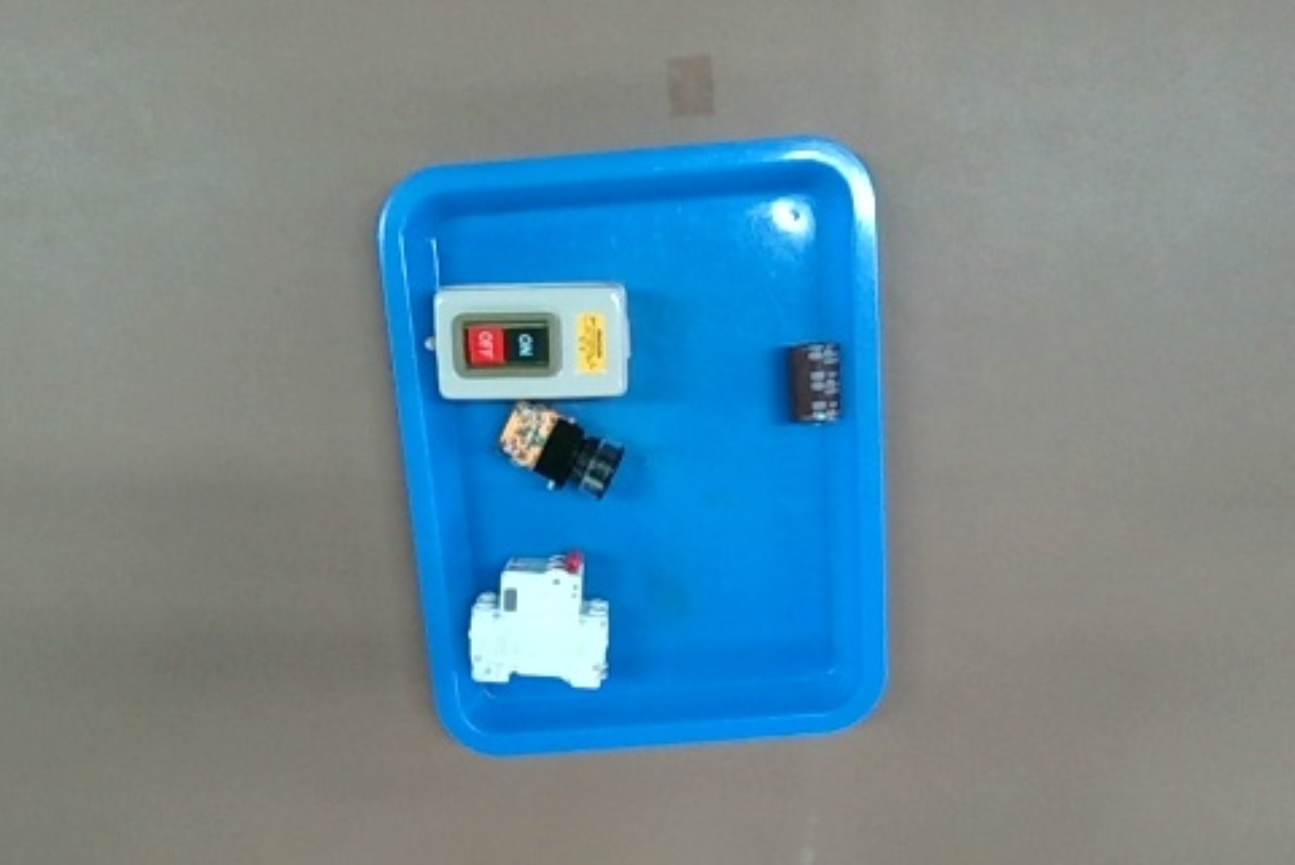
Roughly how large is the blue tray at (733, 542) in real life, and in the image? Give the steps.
Actual size: about 33.0 cm
Edge pixels: (621, 154), (666, 742)
Size in pixels = sqrt((666 - 621)^2 + (742 - 154)^2) = 590 px
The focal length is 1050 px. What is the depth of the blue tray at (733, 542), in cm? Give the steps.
Depth = focal length * actual size / size in pixels = 1050 * 33.0 / 590 = 58.7 cm
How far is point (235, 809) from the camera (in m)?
0.662
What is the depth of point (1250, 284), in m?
0.582
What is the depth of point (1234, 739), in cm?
64.9
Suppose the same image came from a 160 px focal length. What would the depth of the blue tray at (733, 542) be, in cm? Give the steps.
Depth = focal length * actual size / size in pixels = 160 * 33.0 / 590 = 8.9 cm
